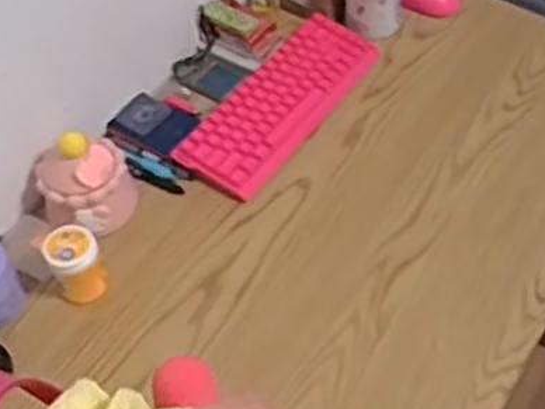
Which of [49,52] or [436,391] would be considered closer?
[436,391]

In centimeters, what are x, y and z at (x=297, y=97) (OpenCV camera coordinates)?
(3.2, -13.5, 112.9)

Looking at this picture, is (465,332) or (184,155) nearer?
(465,332)

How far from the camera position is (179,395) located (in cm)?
36.9

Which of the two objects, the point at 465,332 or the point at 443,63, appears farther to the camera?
the point at 443,63

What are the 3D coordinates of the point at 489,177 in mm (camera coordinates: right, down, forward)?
(265, -32, 1065)

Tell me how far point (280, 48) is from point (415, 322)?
41.5 cm

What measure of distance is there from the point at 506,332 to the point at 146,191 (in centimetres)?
44.9

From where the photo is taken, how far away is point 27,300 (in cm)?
98.0

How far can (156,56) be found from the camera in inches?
46.32

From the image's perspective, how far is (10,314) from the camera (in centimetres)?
97.0

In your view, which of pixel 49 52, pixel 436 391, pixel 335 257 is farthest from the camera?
pixel 49 52

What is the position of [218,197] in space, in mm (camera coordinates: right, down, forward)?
(-62, -8, 1069)

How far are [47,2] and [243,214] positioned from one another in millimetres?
348

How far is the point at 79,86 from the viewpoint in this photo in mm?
1121

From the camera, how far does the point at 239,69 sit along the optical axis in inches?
46.82

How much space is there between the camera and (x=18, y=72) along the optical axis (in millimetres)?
1102

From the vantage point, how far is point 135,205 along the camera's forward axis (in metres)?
1.061

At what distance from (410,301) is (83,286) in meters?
0.353

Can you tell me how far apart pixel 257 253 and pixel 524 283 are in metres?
0.303

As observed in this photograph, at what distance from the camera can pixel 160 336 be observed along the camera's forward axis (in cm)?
96.9

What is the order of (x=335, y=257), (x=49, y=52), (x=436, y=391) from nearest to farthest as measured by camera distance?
(x=436, y=391)
(x=335, y=257)
(x=49, y=52)

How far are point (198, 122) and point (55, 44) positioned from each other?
196 millimetres
